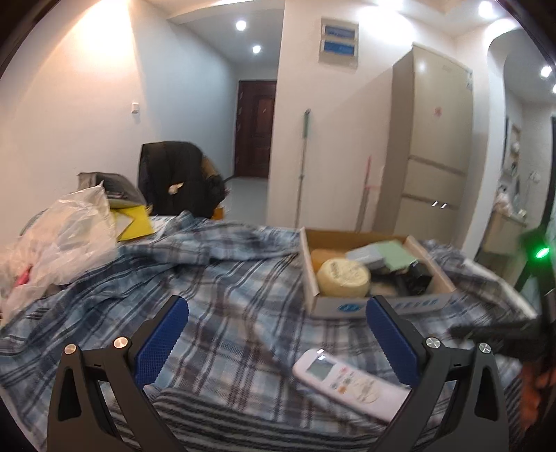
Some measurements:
lens-to-point (263,325) distance: 218mm
point (144,309) z distance from camera: 226mm
camera range to point (360,313): 250mm
point (171,136) vs point (158,353) farther: point (171,136)
Euclidean distance point (399,116) to point (171,136): 2313mm
point (399,116) camera range: 1179mm
point (166,187) depth from viewpoint: 1312mm
